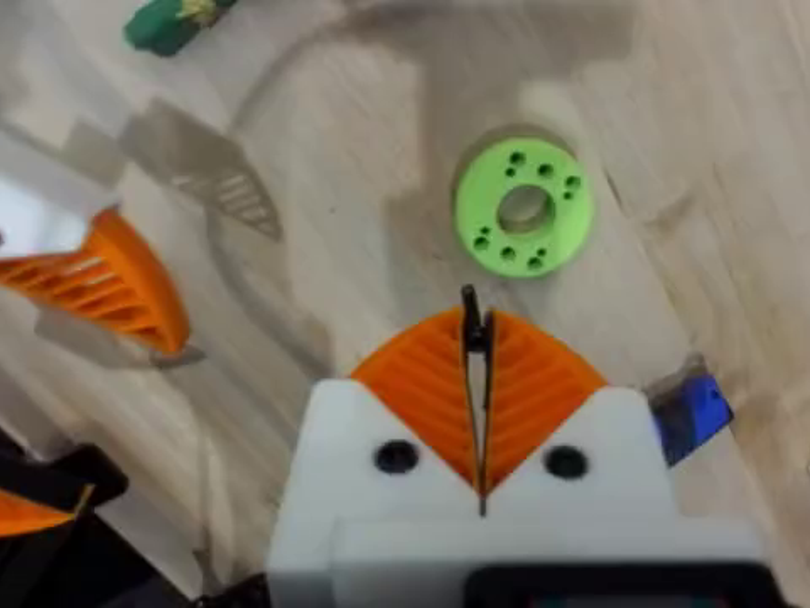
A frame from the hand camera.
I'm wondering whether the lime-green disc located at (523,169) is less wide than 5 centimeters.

no

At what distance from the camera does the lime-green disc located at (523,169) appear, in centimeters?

37.8 centimeters from the camera.

